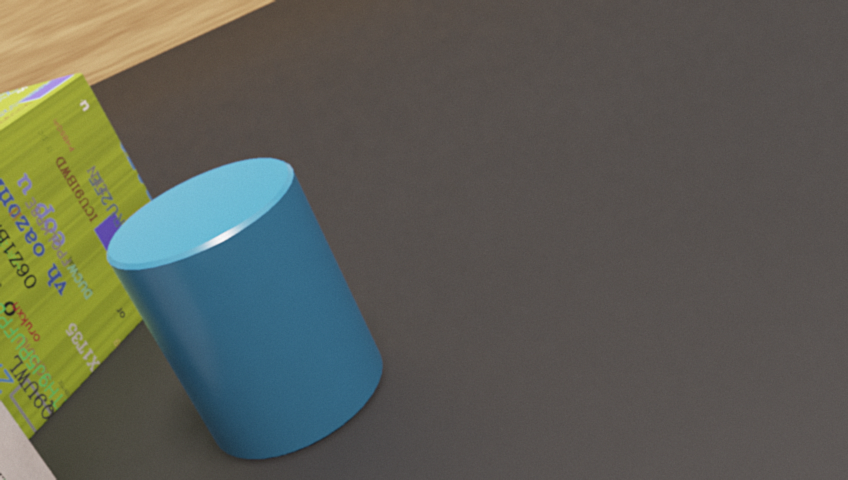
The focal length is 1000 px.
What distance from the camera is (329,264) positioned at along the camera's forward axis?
0.291 metres

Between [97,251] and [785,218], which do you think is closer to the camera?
[785,218]

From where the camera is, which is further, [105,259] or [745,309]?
[105,259]

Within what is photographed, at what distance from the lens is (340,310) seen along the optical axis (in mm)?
291

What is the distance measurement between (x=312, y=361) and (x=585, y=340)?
3.08 inches

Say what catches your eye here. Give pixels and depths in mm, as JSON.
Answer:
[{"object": "cylinder", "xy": [249, 308], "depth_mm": 270}]

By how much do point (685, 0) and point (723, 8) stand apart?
32 millimetres

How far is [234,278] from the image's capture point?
26.6 centimetres

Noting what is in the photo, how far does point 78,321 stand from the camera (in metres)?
0.380

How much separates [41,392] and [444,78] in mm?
267

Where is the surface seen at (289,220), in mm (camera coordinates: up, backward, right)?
(5, -275, -37)

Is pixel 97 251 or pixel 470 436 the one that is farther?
pixel 97 251

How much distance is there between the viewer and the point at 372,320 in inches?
13.43

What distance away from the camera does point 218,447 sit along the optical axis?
0.309m

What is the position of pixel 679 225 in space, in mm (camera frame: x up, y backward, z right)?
(5, -322, 82)

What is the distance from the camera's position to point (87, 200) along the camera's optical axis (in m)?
0.389

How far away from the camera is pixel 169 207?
29.5 cm

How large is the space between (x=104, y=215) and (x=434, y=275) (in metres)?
0.139
